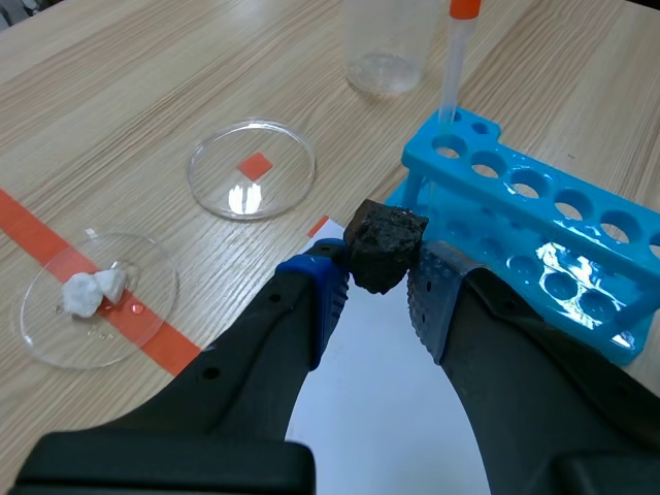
Looking at this photo, what's the depth of point [253, 311]? (Unit: centimetres) Format: JSON
Answer:
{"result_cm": 9.5}
Depth to point [35, 133], please. (Unit: centimetres) Format: JSON
Answer:
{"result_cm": 31.6}
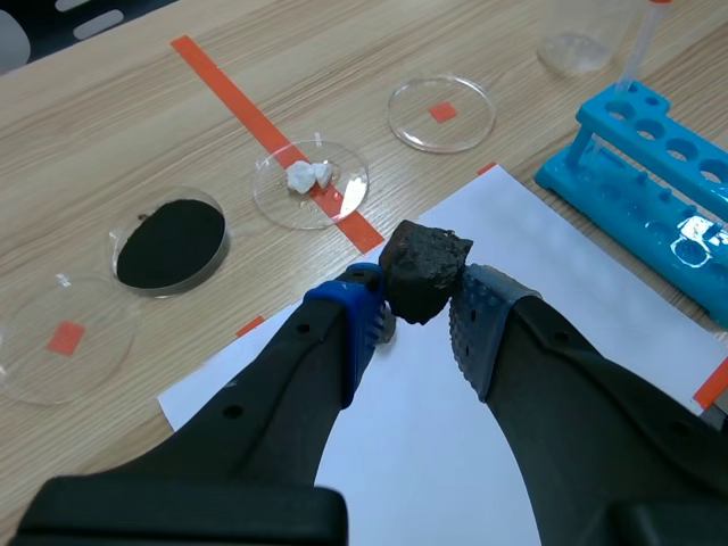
Looking at this photo, what's the depth of point [653, 472]? (Unit: centimetres) Format: JSON
Answer:
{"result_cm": 6.6}
Depth to point [11, 461], please. (Unit: centimetres) Format: JSON
Answer:
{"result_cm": 25.8}
